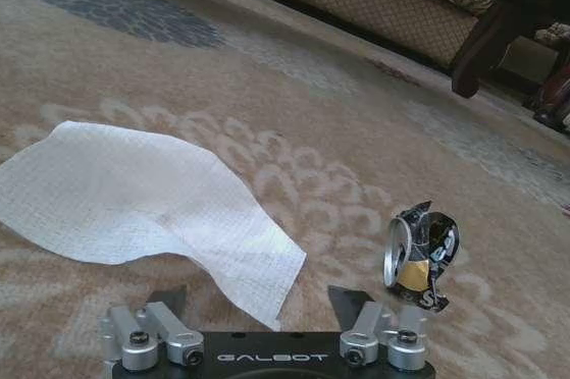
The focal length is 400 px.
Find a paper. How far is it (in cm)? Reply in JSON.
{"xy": [97, 193], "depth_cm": 23.7}
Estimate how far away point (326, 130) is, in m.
0.54
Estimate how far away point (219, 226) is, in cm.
27.6
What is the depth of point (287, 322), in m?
0.23
